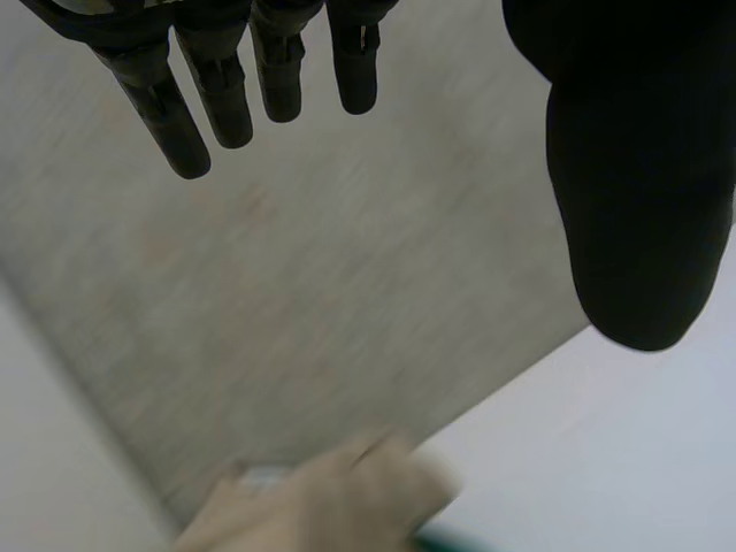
Input: Give me the range from the camera to the point at (488, 37). Roughly is fine.
Output: 64 centimeters
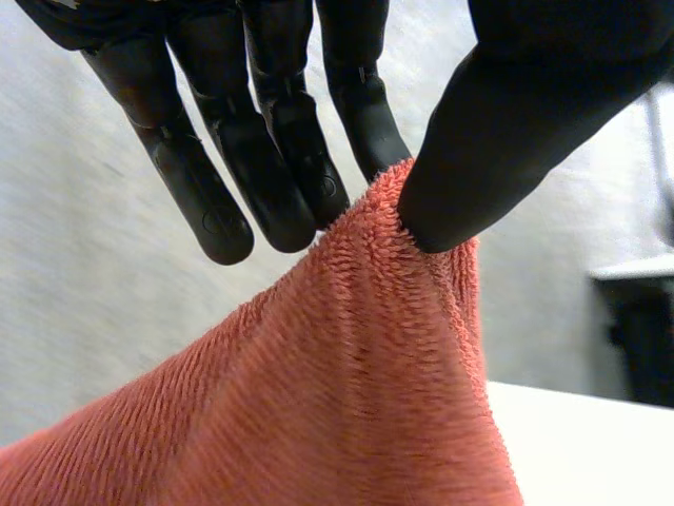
Input: Give me the range from the camera to the point at (400, 26). Roughly is fine.
Output: 99 centimeters
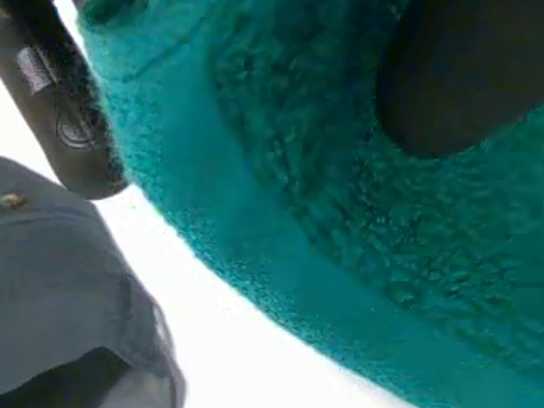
Input: Give me the range from the camera to the point at (246, 344). Roughly is fine.
Output: 26 centimeters
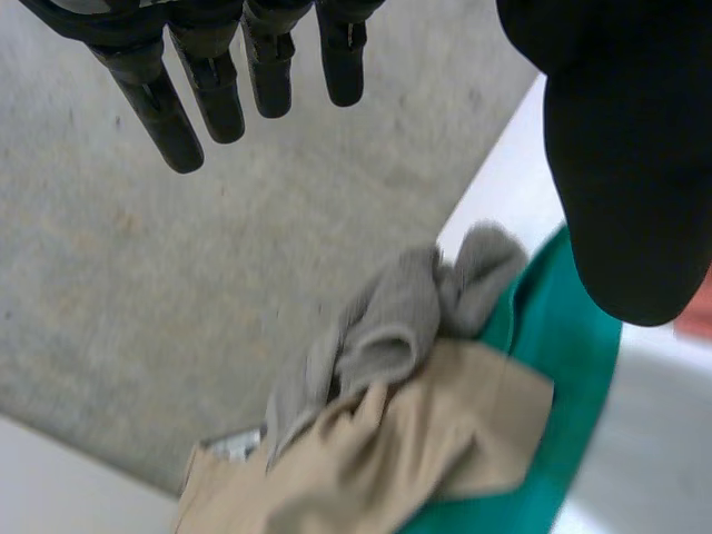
Input: Give me the range from the camera to the point at (234, 220). Roughly is fine.
Output: 65 centimeters
